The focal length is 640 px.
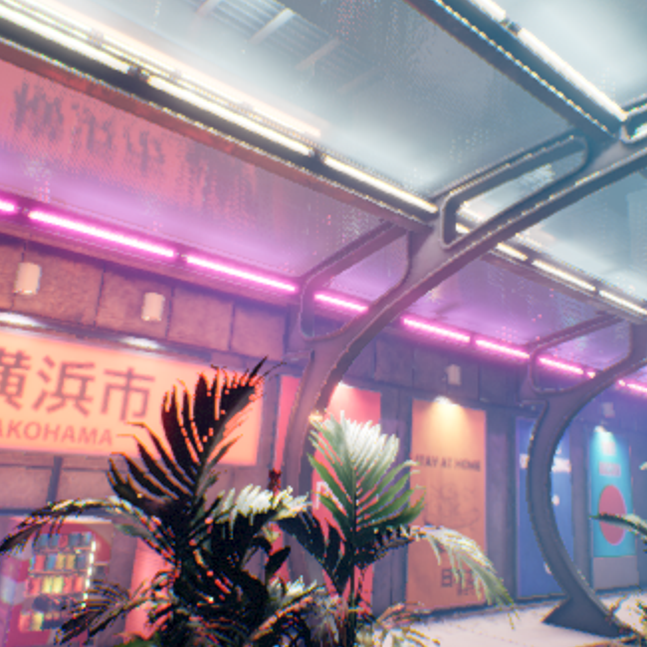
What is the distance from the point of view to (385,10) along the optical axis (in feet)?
49.9

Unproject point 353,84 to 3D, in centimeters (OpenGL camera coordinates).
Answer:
(102, 788, -2039)

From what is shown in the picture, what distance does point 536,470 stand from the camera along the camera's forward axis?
15095mm

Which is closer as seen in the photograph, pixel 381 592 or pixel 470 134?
pixel 381 592

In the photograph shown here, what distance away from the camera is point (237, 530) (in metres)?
4.41

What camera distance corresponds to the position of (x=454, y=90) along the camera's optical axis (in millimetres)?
17539

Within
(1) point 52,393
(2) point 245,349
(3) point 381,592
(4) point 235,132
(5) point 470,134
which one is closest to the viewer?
(4) point 235,132

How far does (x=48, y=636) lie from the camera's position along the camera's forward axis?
326 inches

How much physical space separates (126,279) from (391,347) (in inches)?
241

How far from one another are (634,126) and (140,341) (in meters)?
7.81

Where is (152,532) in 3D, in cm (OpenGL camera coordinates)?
(-121, -147, -472)

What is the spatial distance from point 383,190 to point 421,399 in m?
6.99

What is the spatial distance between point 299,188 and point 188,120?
1751cm

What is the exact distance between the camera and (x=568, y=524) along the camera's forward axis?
17.5 m

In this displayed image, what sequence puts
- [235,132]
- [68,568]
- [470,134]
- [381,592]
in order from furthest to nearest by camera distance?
[470,134] > [381,592] > [68,568] > [235,132]

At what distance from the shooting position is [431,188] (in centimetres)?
2138

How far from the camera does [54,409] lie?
9367mm

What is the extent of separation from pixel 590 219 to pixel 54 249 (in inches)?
1003

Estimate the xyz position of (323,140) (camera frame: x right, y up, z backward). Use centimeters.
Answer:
(4, 639, -2167)

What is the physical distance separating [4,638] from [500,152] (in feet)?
54.4

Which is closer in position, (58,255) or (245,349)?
(58,255)

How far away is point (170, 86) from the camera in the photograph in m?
6.60
